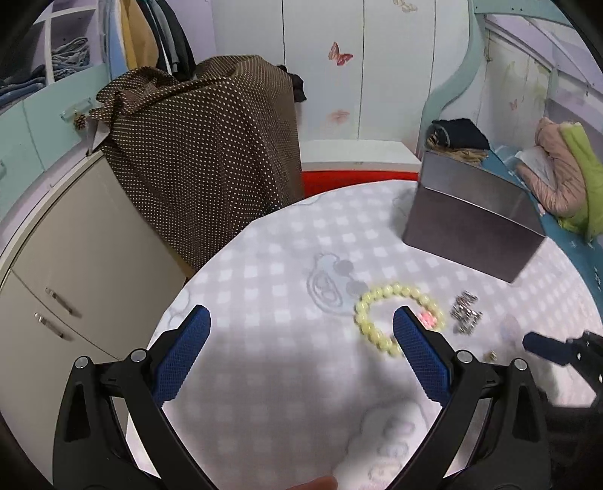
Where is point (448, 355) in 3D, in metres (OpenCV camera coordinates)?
(0.055, 0.042, 0.066)

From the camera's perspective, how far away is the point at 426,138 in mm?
1084

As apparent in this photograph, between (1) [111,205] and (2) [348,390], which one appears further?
(1) [111,205]

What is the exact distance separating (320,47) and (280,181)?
2.763 feet

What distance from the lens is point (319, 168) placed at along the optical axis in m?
1.019

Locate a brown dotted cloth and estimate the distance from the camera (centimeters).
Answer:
(211, 151), 49.0 centimeters

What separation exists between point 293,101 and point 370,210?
71.3 centimetres

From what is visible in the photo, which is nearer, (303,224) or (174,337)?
(174,337)

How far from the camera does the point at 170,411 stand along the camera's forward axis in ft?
0.371

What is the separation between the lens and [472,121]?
0.903 metres

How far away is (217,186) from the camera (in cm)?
54.9

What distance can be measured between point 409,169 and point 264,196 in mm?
781

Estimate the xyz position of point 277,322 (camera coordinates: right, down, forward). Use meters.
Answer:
(-0.019, 0.061, 0.168)

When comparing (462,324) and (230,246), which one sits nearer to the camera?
(462,324)

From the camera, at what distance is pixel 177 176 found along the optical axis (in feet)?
1.829

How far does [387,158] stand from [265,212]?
0.741m

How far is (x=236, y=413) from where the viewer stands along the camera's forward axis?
0.118m

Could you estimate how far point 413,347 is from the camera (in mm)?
85
